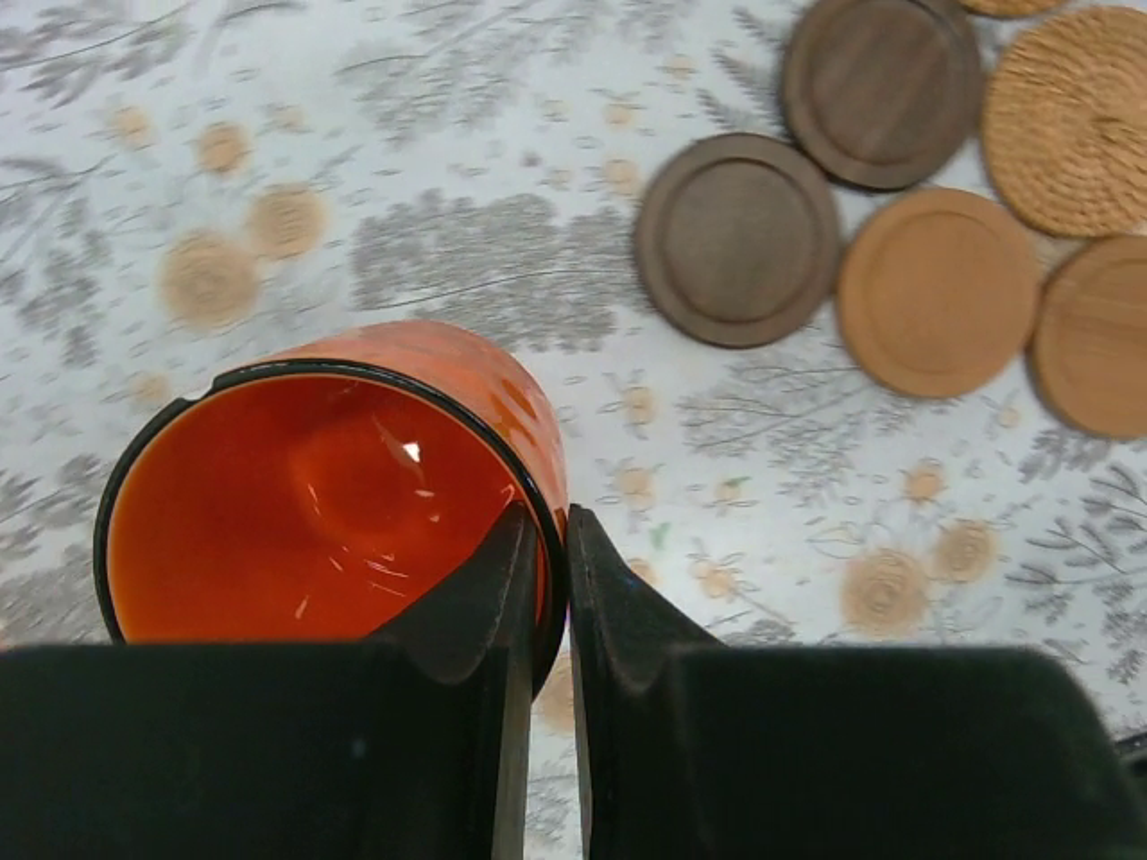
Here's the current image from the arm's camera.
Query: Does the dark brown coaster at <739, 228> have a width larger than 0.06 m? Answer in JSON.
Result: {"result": true}
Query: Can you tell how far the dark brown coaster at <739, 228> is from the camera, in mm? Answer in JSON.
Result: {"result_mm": 296}
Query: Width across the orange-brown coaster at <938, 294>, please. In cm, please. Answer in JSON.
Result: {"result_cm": 8.9}
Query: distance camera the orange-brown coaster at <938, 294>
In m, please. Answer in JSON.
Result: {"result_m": 0.303}
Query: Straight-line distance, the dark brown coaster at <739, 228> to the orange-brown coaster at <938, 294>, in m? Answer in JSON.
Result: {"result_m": 0.092}
